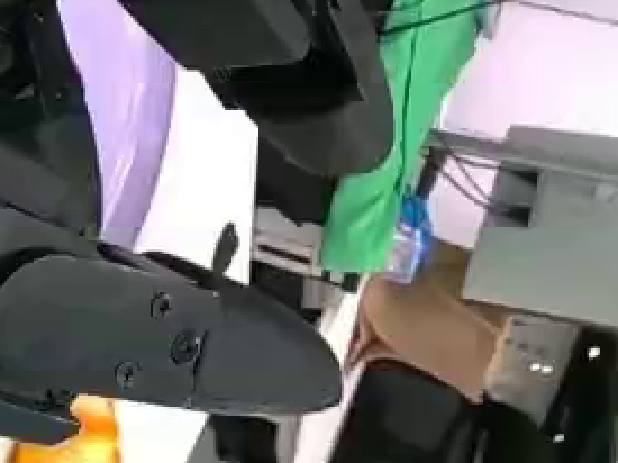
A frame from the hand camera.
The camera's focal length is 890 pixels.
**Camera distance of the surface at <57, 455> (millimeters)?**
Its depth is about 454 mm.

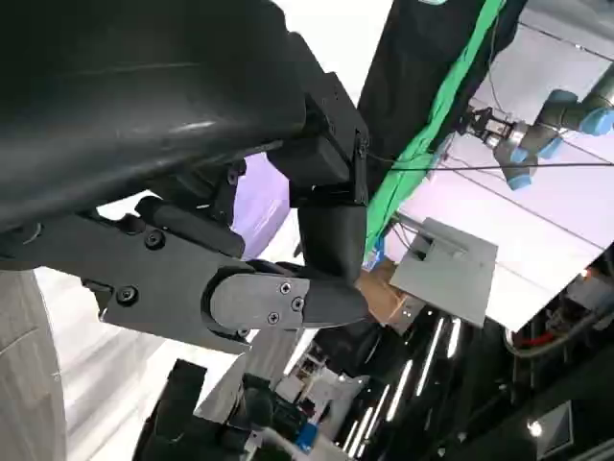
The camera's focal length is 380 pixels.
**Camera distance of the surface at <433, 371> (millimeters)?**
Its depth is about 5970 mm.

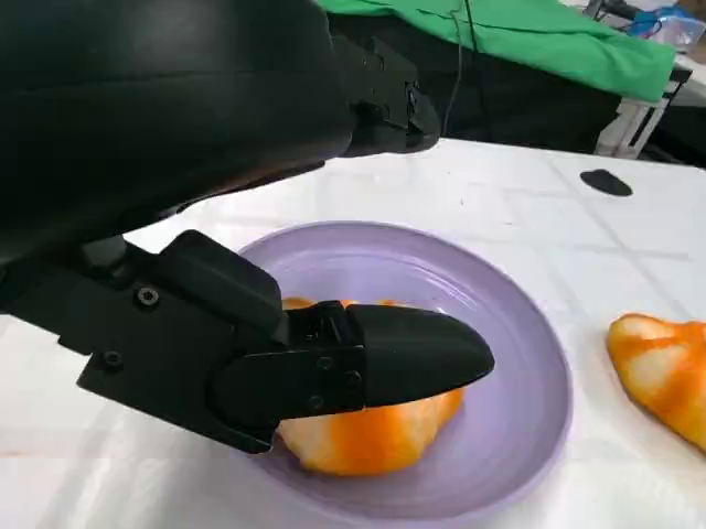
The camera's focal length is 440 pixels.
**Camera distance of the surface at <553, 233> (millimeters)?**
Its depth is about 395 mm.

